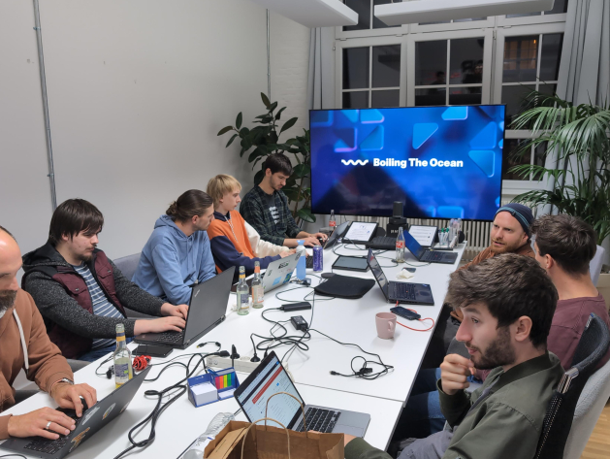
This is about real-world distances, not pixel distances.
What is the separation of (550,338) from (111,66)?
11.2 feet

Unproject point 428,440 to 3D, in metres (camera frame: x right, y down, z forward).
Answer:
(0.39, 0.67, 1.55)

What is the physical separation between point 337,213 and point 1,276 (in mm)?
3366

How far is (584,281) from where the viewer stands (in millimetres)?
1843

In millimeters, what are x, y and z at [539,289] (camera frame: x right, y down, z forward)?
(597, 153, 1248)

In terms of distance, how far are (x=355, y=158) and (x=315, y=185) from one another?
0.46m

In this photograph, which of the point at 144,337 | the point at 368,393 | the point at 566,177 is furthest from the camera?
the point at 566,177

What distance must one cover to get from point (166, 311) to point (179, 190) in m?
2.30

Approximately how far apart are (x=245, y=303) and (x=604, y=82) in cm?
415

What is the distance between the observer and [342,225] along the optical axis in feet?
13.3

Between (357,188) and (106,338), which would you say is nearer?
(106,338)

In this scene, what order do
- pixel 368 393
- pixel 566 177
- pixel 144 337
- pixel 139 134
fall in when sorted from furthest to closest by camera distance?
1. pixel 566 177
2. pixel 139 134
3. pixel 144 337
4. pixel 368 393

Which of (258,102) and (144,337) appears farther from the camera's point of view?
(258,102)

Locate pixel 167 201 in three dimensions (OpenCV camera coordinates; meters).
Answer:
(-1.22, -0.25, 4.35)

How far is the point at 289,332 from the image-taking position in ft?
7.07

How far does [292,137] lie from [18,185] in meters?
3.47

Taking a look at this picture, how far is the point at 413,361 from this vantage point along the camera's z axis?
1893 millimetres

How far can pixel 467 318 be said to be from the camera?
130 cm

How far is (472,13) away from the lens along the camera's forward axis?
11.9 feet

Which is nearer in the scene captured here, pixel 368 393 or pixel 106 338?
pixel 368 393

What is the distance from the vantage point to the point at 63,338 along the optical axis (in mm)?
2167

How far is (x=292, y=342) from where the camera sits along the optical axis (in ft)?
6.73

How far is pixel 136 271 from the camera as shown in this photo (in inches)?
111
